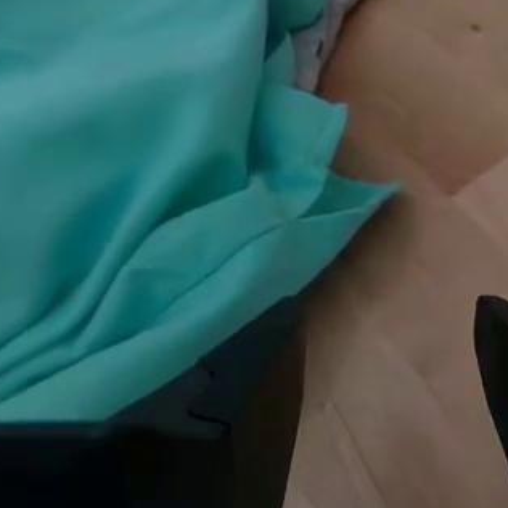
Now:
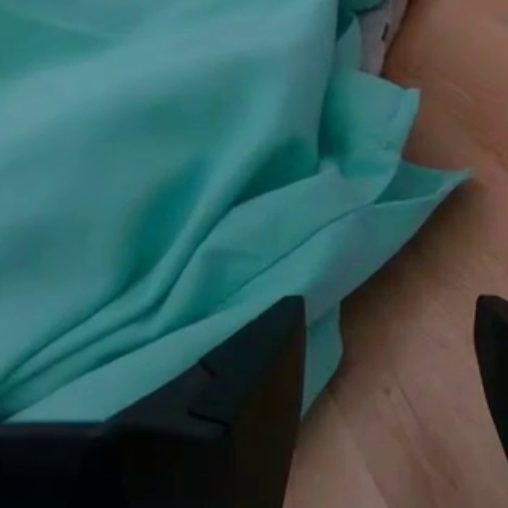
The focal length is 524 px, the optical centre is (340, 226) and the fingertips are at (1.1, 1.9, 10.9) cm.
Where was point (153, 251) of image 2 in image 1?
[77, 270]
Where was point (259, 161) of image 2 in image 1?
[186, 177]
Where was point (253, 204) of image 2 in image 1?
[180, 221]
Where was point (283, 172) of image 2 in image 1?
[211, 188]
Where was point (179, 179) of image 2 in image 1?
[103, 196]
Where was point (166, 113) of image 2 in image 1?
[90, 129]
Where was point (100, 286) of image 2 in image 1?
[21, 308]
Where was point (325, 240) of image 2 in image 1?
[251, 255]
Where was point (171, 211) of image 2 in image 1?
[94, 229]
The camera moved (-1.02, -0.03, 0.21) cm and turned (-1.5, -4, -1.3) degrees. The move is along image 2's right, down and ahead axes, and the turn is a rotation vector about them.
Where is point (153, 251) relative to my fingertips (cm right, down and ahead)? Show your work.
Same point in image 1: (77, 270)
Lens distortion: small
Corrected for the turn = (77, 270) rotated by (1.5, 4, 1.3) degrees = (121, 250)
Parallax in x = 121 - 153 = -32 px
Pixels from centre = 121 - 340 = -219 px
Depth = (focal length * move right - pixels from centre * move ahead) / parallax = (524 * (-1.02) - (-219) * 0.21) / (-32) = (-534.48 - (-45.99)) / (-32) = -488.49 / (-32) = 15.3 cm
Right of the camera = (x - centre x) * depth / focal length = (153 - 340) * 15.3 / 524 = -5.5 cm
Down from the camera = (y - centre y) * depth / focal length = (251 - 226) * 15.3 / 524 = 0.7 cm
Offset = (right, down, depth) - fingertips = (-5.5, 0.7, 15.3) - (1.1, 1.9, 10.9) = (-6.6, -1.2, 4.4) cm
Would closing now pinch that exact spot? no
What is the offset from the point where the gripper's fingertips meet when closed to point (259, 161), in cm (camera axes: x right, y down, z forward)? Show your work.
Same point in image 1: (186, 177)
Lens distortion: small
Corrected for the turn = (186, 177) rotated by (1.5, 4, 1.3) degrees = (226, 161)
Parallax in x = 226 - 259 = -33 px
Pixels from centre = 226 - 340 = -114 px
Depth = (focal length * move right - pixels from centre * move ahead) / parallax = (524 * (-1.02) - (-114) * 0.21) / (-33) = (-534.48 - (-23.94)) / (-33) = -510.54 / (-33) = 15.5 cm
Right of the camera = (x - centre x) * depth / focal length = (259 - 340) * 15.5 / 524 = -2.4 cm
Down from the camera = (y - centre y) * depth / focal length = (161 - 226) * 15.5 / 524 = -1.9 cm
Offset = (right, down, depth) - fingertips = (-2.4, -1.9, 15.5) - (1.1, 1.9, 10.9) = (-3.5, -3.8, 4.6) cm
Would closing now pinch that exact spot? no
